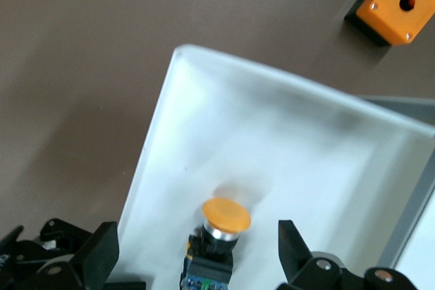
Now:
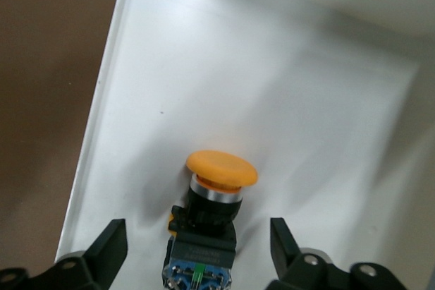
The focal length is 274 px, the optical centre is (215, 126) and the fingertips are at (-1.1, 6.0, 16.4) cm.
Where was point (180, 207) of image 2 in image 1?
[194, 237]
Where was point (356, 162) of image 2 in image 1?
[326, 209]
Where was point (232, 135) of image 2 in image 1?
[234, 187]
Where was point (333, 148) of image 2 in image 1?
[308, 198]
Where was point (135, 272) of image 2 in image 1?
[158, 279]
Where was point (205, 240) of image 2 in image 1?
[212, 263]
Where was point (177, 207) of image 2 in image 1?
[192, 236]
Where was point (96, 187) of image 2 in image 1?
[135, 217]
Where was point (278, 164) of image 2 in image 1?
[267, 209]
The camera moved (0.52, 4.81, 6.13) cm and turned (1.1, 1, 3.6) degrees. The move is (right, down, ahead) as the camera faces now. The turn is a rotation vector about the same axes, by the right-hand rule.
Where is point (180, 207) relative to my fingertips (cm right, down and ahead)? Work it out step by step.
In image 1: (194, 237)
Lens distortion: small
Without the rotation = (194, 237) rotated by (-1.1, -1, -3.6) degrees = (196, 245)
Shift in y = 245 - 207 = 38 px
Pixels from centre = 245 - 126 = 119 px
Depth = (focal length * move down - pixels from centre * move ahead) / shift = (274 * 4.81 - 119 * 6.13) / 38 = (1317.94 - 729.47) / 38 = 588.47 / 38 = 15.5 cm
Right of the camera = (x - centre x) * depth / focal length = (180 - 215) * 15.5 / 274 = -2.0 cm
Down from the camera = (y - centre y) * depth / focal length = (207 - 126) * 15.5 / 274 = 4.6 cm
Offset = (right, down, depth) - fingertips = (-2.0, 4.6, 15.5) - (-1.1, 6.0, 16.4) = (-0.9, -1.4, -0.9) cm
If I closed now, would that point be between the fingertips? maybe
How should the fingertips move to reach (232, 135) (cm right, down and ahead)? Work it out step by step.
In image 1: (234, 187)
Lens distortion: small
Without the rotation = (234, 187) rotated by (-1.1, -1, -3.6) degrees = (233, 191)
Shift in y = 191 - 135 = 56 px
Pixels from centre = 191 - 126 = 65 px
Depth = (focal length * move down - pixels from centre * move ahead) / shift = (274 * 4.81 - 65 * 6.13) / 56 = (1317.94 - 398.45) / 56 = 919.49 / 56 = 16.4 cm
Right of the camera = (x - centre x) * depth / focal length = (232 - 215) * 16.4 / 274 = 1.0 cm
Down from the camera = (y - centre y) * depth / focal length = (135 - 126) * 16.4 / 274 = 0.5 cm
Offset = (right, down, depth) - fingertips = (1.0, 0.5, 16.4) - (-1.1, 6.0, 16.4) = (2.1, -5.5, 0.0) cm
If I closed now, would that point be between the fingertips? no
